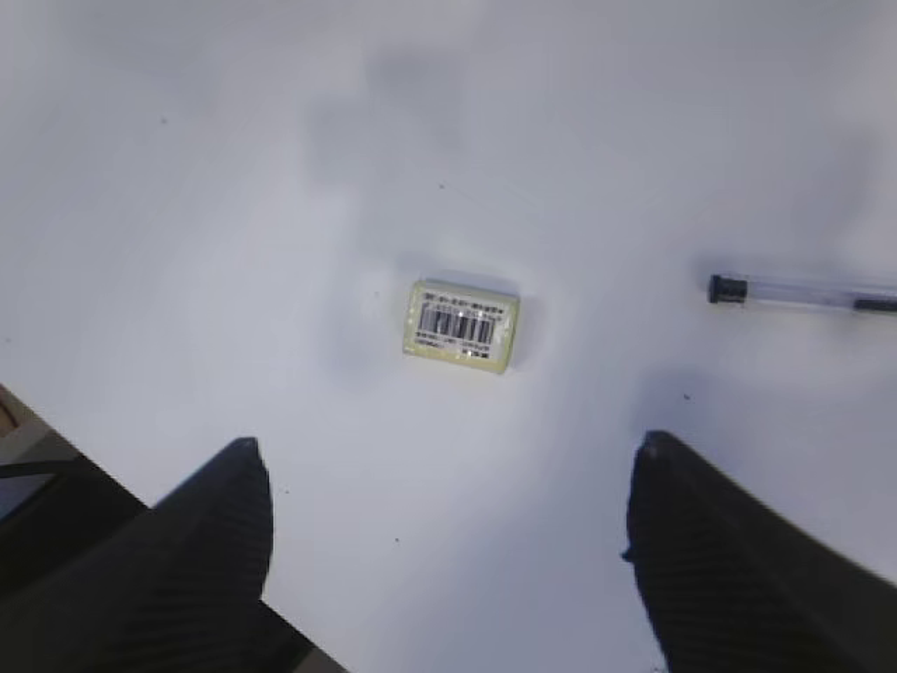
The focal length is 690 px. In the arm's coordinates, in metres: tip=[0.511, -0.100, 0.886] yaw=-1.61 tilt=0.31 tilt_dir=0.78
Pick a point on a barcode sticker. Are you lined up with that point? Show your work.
Barcode sticker: pixel (463, 325)
Spot straight below the gripper: (502, 338)
Offset right in the image ≈ -0.012 m
Offset up in the image ≈ 0.004 m
Image right, in the arm's axes = (cos(yaw), sin(yaw)) = (cos(-1.61), sin(-1.61)) = (-0.039, -0.999)
Image up, in the arm's axes = (-sin(yaw), cos(yaw)) = (0.999, -0.039)
Move = offset right × image right + offset up × image up = -0.012 × (-0.039, -0.999) + 0.004 × (0.999, -0.039) = (0.004, 0.012) m
Goal = tip + move = (0.511, -0.100) + (0.004, 0.012) = (0.515, -0.088) m
Length of the move = √(0.004² + 0.012²) = 0.013 m
Lined up (within 0.02 m)? 0.013 < 0.02, so yes
